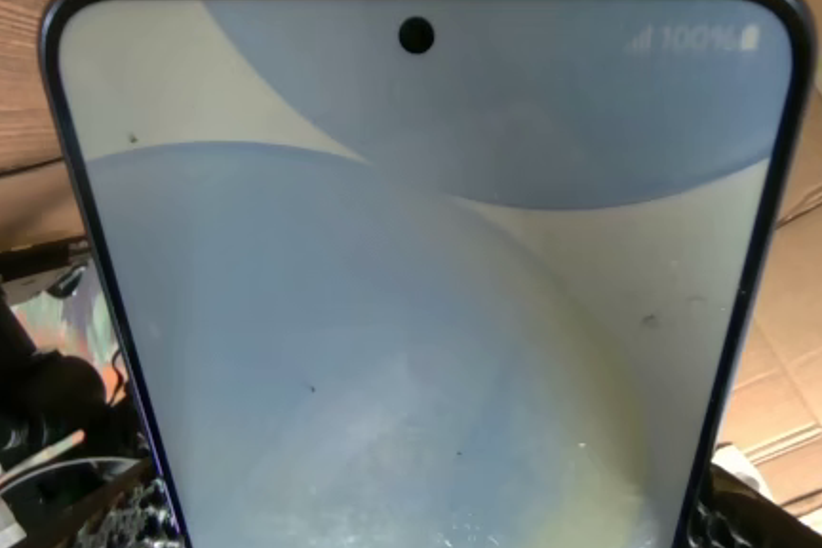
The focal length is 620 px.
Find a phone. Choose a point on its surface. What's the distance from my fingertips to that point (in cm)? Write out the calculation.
Where the fingertips would meet: pixel (433, 488), depth ~ 9.5 cm
Phone: pixel (427, 174), depth ~ 6.2 cm
Forward = object depth - fingertip depth = 6.2 - 9.5 = -3.3 cm
Right of the fingertips ~ 0.0 cm
Down from the fingertips ~ -4.3 cm
Distance = sqrt(forward**2 + right**2 + down**2) = sqrt((-3.3)**2 + 0.0**2 + (-4.3)**2) = 5.4 cm
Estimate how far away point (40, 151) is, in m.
0.410
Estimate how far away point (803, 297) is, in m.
0.882
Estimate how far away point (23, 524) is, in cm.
47.8
